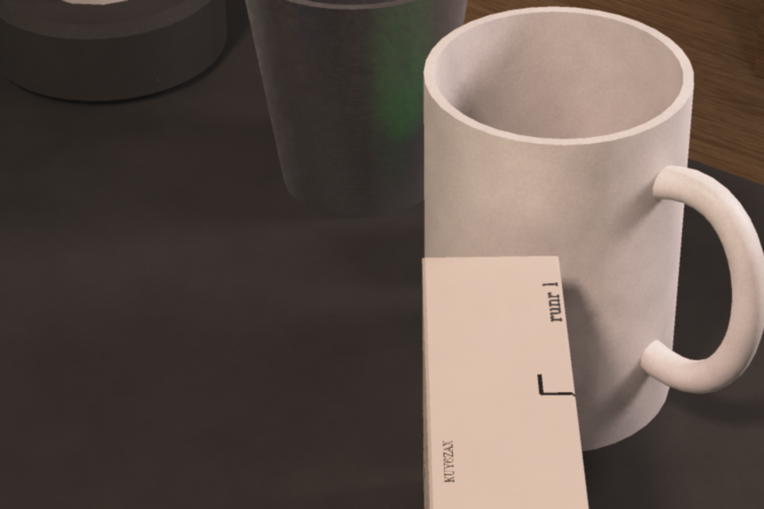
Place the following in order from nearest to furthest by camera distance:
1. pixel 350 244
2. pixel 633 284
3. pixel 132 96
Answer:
pixel 633 284 < pixel 350 244 < pixel 132 96

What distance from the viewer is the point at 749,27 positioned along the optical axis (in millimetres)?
2689

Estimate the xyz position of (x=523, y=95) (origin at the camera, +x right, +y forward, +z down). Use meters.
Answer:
(0.044, 0.659, -0.050)

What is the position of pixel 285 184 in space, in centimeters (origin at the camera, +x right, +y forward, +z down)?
(-3.5, 77.0, -2.6)

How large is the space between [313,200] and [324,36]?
76mm

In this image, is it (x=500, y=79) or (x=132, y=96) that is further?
(x=132, y=96)

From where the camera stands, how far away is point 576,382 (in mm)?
632

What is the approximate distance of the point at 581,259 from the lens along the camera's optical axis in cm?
60.5

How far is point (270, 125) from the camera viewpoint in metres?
0.804

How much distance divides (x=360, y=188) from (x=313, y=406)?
104 mm

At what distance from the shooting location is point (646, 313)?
0.629 metres

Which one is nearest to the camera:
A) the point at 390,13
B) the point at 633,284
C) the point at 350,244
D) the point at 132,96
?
the point at 633,284

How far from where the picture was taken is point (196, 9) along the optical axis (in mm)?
813

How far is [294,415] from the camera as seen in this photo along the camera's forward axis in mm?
664

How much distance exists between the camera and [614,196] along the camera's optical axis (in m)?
0.596

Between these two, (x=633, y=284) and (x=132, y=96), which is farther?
(x=132, y=96)

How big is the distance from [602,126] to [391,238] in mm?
109

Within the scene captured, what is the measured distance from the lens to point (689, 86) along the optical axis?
607 millimetres

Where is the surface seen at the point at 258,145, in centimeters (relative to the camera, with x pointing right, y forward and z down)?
(-4.6, 79.2, -4.1)

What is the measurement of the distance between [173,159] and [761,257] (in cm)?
26.7

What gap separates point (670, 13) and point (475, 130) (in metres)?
2.175

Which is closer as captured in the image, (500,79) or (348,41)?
(500,79)

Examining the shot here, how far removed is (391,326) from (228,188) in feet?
0.335
